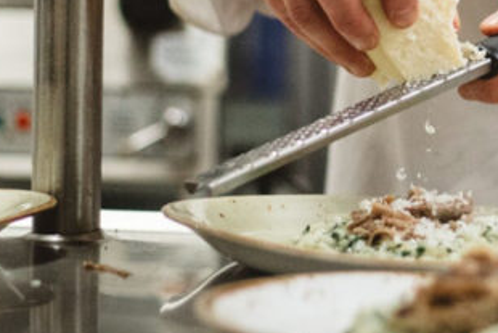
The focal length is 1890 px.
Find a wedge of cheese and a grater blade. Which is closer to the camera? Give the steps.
Wedge of cheese: pixel (432, 18), depth ≈ 120.6 cm
Grater blade: pixel (328, 129), depth ≈ 104.0 cm
Depths: 104.0 < 120.6
Closer: grater blade
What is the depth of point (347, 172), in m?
1.514
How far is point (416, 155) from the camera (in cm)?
144.9
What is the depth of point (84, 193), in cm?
120.0
